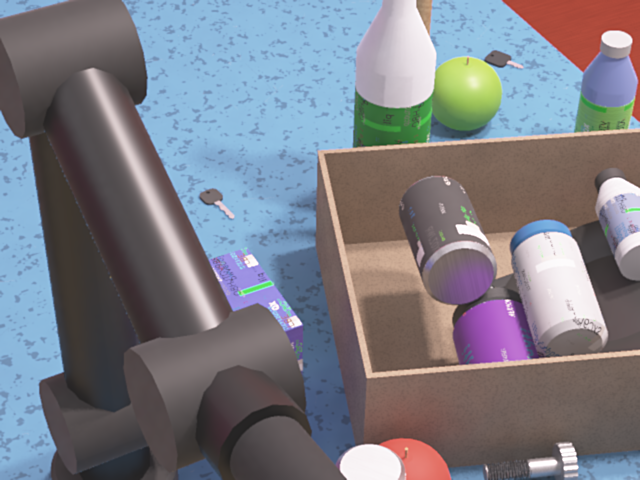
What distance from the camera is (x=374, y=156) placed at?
4.821 ft

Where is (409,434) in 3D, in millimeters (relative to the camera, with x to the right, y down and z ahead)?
(75, 163, 1290)

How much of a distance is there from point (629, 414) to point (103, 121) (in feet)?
1.850

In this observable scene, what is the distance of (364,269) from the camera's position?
1511 millimetres

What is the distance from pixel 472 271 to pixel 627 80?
34.3 centimetres

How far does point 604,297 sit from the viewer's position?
1.421m

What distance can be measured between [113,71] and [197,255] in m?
0.142

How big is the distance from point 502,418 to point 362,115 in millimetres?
353

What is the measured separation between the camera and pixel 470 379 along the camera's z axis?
1.256m

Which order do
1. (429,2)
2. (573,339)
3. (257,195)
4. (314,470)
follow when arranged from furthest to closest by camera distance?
(429,2) → (257,195) → (573,339) → (314,470)

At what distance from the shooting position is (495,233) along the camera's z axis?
1.555 meters

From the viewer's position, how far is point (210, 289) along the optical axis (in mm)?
952

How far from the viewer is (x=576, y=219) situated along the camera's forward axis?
1.558 meters

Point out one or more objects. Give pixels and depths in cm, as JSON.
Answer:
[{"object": "jar", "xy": [556, 291], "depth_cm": 129.9}]

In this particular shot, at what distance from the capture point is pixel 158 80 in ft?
5.744

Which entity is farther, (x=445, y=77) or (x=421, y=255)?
(x=445, y=77)

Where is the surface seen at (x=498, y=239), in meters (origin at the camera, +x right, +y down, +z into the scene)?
(0.179, -0.001, 1.548)
